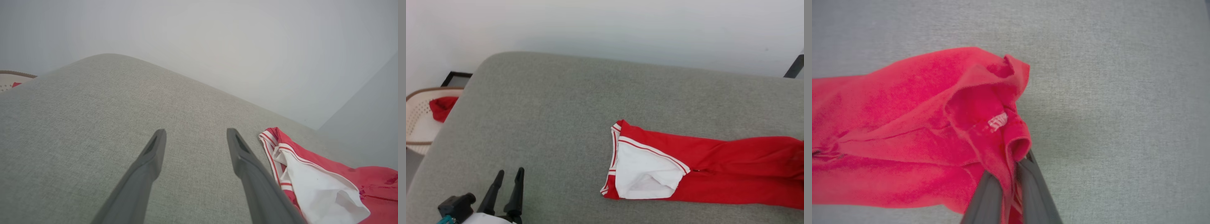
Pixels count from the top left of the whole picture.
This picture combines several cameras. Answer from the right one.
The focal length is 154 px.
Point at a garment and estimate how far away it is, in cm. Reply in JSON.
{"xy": [914, 130], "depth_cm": 14.7}
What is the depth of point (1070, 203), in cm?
15.5
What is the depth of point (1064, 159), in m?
0.16
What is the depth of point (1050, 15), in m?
0.17
